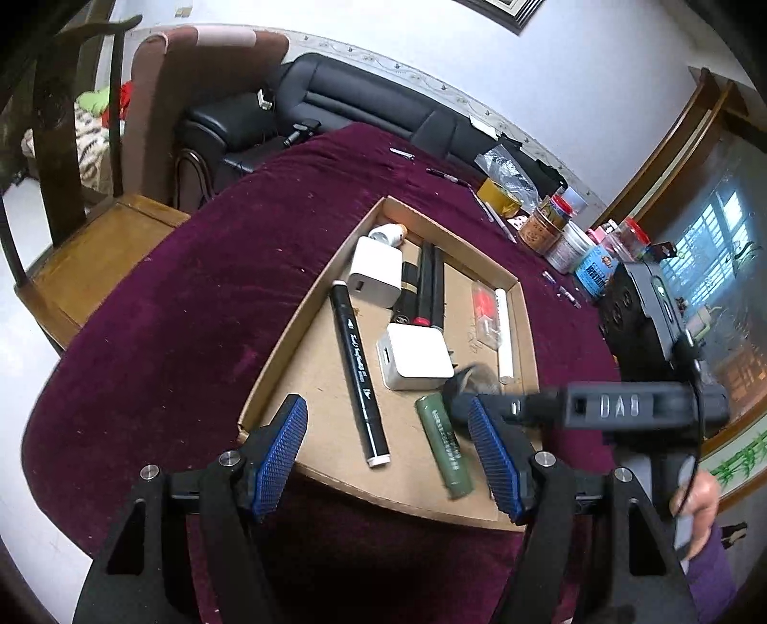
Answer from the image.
Q1. In an upside-down mirrored copy of this picture, flipped only top to bottom, which half holds the white tube: left or right?
A1. Right

Q2. Ignoring the half of the frame that the white tube is in, which half remains to look at, left or right?
A2. Left

